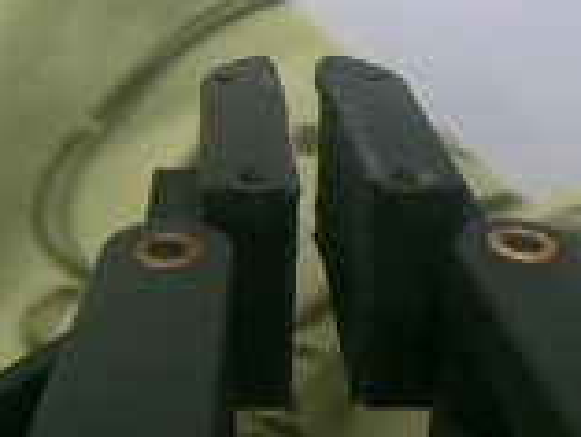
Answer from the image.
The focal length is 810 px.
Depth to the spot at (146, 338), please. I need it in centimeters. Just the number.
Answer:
6.3
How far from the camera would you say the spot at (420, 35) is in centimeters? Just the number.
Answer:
14.2
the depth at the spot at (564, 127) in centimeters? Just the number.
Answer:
13.4
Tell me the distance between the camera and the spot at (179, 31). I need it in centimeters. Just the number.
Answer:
13.8
